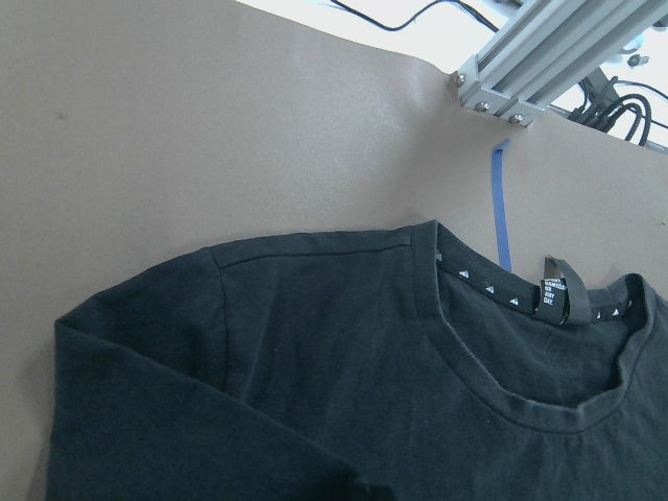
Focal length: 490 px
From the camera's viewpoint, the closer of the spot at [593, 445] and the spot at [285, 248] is the spot at [285, 248].
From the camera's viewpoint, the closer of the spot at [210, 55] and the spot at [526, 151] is the spot at [210, 55].
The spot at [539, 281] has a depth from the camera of 0.339 metres.
